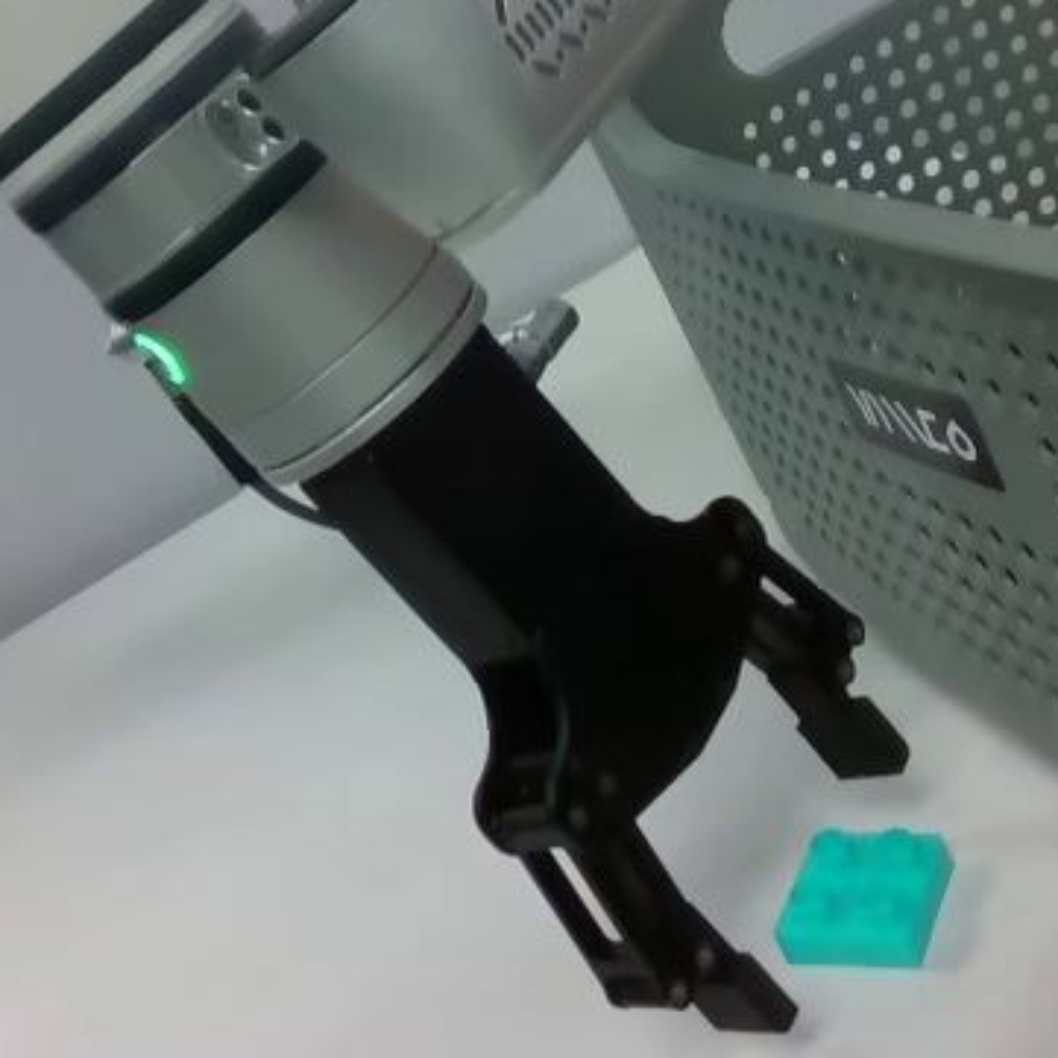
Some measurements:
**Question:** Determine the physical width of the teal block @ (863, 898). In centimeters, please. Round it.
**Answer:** 3 centimeters

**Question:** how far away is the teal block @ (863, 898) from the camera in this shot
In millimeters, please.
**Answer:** 382 millimeters

